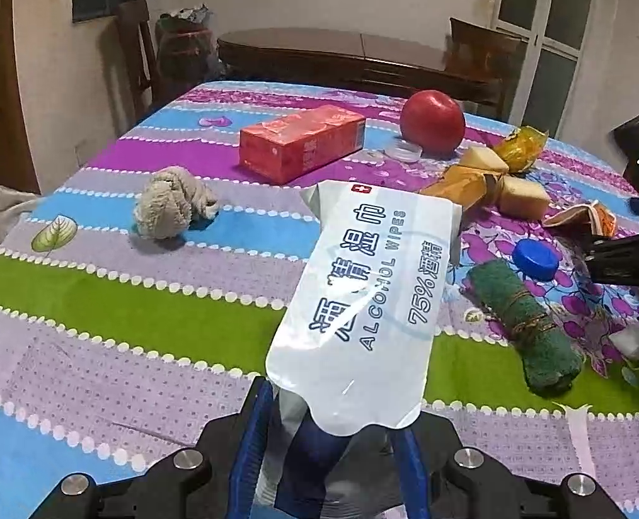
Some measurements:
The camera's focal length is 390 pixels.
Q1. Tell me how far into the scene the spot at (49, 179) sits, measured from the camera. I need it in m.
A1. 1.19

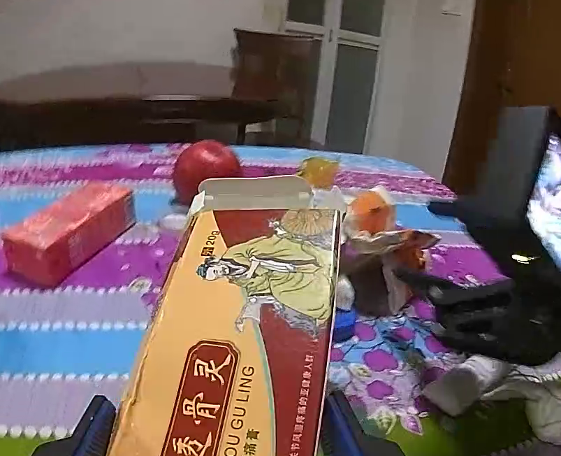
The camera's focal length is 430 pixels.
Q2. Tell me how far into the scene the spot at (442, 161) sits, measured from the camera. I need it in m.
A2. 2.27

